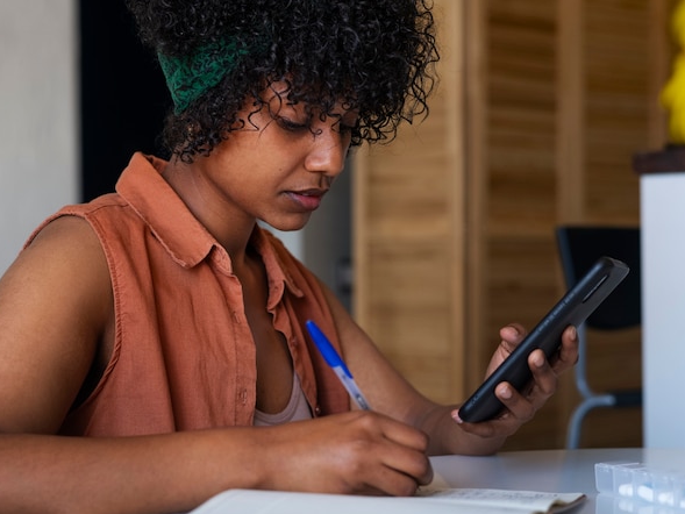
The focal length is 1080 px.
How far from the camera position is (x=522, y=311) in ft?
11.6

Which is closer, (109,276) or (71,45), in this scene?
(109,276)

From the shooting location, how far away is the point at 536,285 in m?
3.58

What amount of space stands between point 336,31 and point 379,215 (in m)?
2.47

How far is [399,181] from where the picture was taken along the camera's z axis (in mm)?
3534

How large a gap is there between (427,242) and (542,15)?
0.86 metres

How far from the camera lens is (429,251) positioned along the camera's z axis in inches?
136

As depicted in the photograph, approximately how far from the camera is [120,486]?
2.68 feet

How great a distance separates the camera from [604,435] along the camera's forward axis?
3765 mm

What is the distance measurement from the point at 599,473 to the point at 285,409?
0.40 m

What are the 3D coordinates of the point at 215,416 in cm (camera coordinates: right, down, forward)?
(-13, 16, 109)

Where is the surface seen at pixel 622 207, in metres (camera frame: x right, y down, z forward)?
(1.01, -0.18, 3.89)

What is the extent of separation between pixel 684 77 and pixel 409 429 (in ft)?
4.76

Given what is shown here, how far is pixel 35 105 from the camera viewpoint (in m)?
2.74

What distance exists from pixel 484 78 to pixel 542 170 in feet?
1.37

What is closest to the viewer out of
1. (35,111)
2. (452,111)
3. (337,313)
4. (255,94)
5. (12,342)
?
(12,342)

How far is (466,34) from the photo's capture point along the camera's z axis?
338 cm

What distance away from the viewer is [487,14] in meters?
3.38

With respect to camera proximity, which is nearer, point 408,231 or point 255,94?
point 255,94

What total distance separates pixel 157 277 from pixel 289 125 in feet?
0.67

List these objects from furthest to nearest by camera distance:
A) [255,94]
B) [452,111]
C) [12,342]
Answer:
[452,111] → [255,94] → [12,342]

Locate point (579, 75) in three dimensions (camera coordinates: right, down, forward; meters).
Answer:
(0.81, -0.62, 3.69)

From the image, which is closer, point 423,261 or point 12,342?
point 12,342
